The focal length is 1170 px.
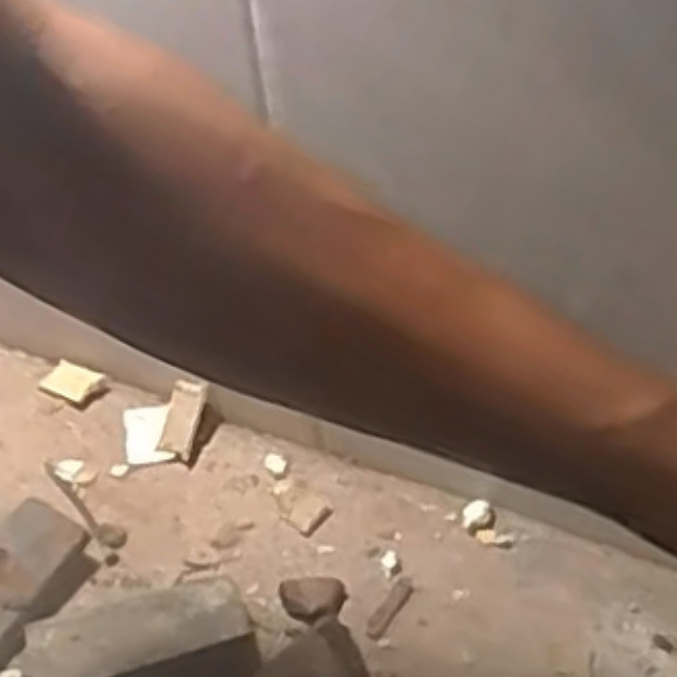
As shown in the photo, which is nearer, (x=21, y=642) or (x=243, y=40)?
(x=243, y=40)

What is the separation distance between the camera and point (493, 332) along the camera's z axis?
329 millimetres

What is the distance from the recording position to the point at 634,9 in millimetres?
338

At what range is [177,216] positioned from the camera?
31.5 centimetres

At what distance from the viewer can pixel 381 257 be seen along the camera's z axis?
0.321 metres

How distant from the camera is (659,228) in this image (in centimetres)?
37.8

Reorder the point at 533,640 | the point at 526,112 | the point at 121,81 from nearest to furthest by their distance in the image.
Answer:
1. the point at 121,81
2. the point at 526,112
3. the point at 533,640

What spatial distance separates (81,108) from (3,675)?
26.8 centimetres

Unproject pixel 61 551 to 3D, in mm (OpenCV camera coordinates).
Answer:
(-119, 92, 498)

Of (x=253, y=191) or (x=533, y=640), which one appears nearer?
(x=253, y=191)

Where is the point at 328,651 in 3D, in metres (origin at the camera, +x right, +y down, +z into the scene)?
(-0.004, 0.119, 0.446)

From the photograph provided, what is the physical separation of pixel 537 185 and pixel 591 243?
2.7 centimetres

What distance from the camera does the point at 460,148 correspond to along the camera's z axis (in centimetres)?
38.9

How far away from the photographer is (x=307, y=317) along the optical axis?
1.074 feet

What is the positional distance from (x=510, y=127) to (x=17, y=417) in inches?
12.36

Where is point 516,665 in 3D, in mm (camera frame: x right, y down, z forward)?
(71, 130, 467)

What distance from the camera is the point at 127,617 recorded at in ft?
1.556

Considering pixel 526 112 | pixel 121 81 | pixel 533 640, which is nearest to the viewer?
pixel 121 81

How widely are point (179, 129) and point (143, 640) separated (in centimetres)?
23.7

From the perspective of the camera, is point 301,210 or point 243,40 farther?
point 243,40

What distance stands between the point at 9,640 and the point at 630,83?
1.065ft

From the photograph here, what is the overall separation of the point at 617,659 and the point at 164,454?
223mm

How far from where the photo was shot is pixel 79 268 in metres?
0.329
